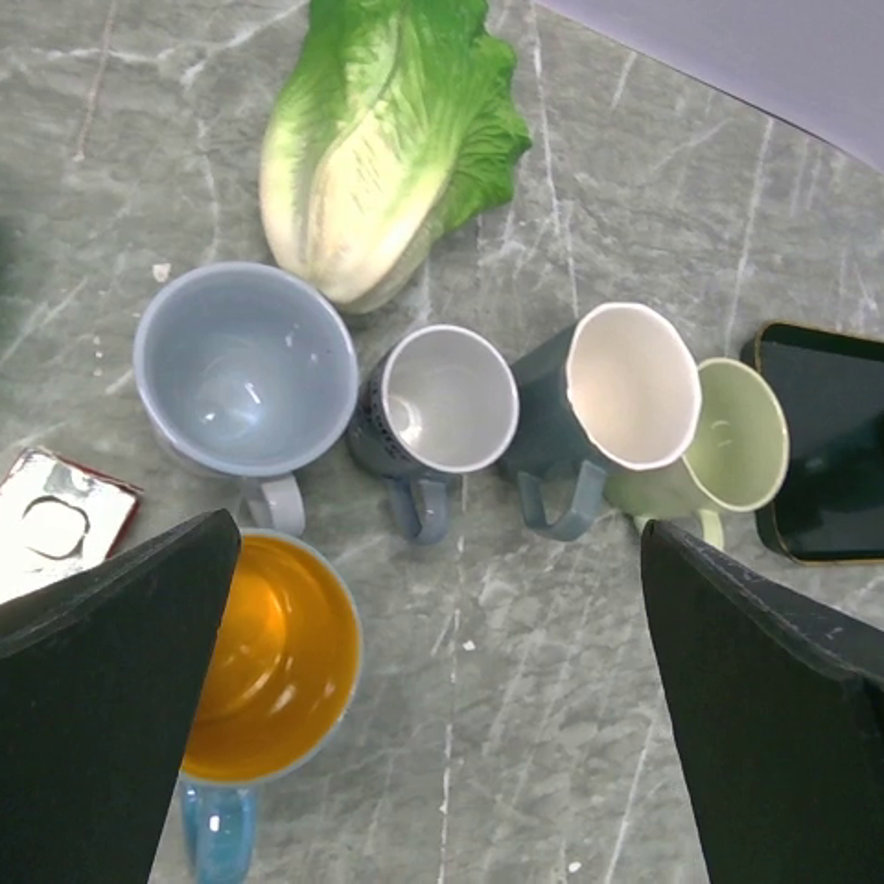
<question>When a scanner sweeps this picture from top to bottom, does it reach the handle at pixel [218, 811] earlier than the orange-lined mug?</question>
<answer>no</answer>
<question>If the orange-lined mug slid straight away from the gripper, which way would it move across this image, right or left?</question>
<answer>left</answer>
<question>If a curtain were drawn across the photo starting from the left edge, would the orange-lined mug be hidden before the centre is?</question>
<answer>yes</answer>
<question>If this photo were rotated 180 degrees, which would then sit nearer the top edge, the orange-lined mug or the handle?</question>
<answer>the handle</answer>
